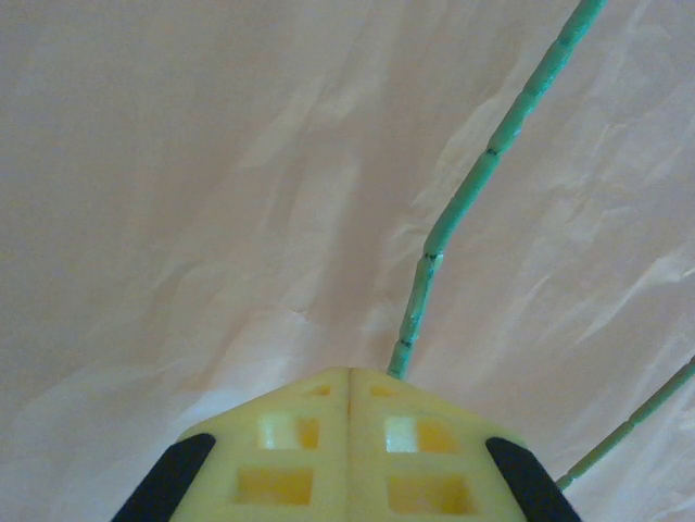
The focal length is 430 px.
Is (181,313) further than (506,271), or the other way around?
(506,271)

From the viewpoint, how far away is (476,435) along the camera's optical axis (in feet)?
0.213

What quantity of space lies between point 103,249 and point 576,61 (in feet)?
0.398

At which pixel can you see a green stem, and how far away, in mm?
(434, 250), 110 mm

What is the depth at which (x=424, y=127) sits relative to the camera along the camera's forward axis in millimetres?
100

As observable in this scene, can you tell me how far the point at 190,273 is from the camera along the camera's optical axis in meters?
0.090

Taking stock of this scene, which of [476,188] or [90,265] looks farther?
[476,188]

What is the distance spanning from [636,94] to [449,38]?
0.211 feet

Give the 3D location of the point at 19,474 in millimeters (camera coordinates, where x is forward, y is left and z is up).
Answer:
(89, 69, -45)

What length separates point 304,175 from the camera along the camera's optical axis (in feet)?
0.304

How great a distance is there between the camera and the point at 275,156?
0.089m

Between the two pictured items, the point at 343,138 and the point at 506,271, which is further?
the point at 506,271

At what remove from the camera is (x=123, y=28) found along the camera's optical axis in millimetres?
74

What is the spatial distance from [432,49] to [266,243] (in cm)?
5.7

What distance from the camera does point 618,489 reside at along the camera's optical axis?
0.174 metres

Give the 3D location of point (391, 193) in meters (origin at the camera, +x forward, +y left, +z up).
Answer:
(0.101, -0.011, 0.016)

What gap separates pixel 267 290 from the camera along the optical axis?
0.097m

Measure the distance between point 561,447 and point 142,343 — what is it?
0.146 metres
